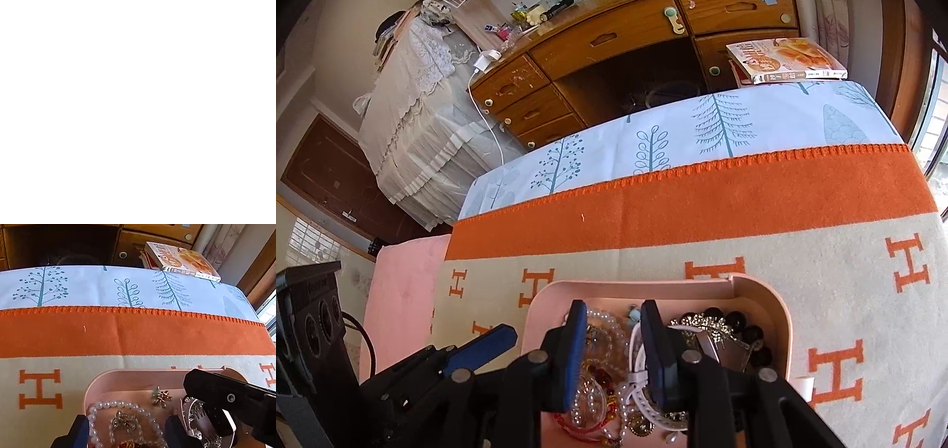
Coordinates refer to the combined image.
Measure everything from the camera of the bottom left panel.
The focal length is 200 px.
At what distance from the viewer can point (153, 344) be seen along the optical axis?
249 mm

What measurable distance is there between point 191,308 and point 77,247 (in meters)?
0.85

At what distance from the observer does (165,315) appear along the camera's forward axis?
0.941 ft

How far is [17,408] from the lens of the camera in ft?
0.52

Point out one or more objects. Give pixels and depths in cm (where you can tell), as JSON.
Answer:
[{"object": "pink tray", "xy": [93, 391]}, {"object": "pearl bracelet", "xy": [100, 406]}, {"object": "silver clip", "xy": [122, 421], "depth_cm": 17.3}, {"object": "tree-print cloth", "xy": [61, 289], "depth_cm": 27.2}, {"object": "book", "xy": [183, 259], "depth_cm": 64.9}]

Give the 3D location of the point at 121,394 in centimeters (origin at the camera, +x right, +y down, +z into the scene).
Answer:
(-1.7, 5.9, 19.3)

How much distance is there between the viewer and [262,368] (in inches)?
11.24

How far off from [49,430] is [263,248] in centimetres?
87.6

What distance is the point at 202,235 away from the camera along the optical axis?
779 mm

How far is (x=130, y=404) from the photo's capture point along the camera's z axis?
0.18m

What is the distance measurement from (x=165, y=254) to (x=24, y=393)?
615 mm

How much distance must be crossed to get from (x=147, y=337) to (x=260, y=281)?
687 mm

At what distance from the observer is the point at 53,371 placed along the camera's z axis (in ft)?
0.63

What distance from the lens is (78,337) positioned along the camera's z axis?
226 millimetres

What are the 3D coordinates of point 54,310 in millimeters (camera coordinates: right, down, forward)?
(-108, -37, 242)

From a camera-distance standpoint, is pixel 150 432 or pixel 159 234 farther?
pixel 159 234

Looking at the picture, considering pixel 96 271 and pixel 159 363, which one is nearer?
pixel 159 363

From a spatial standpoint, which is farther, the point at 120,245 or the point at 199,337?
the point at 120,245
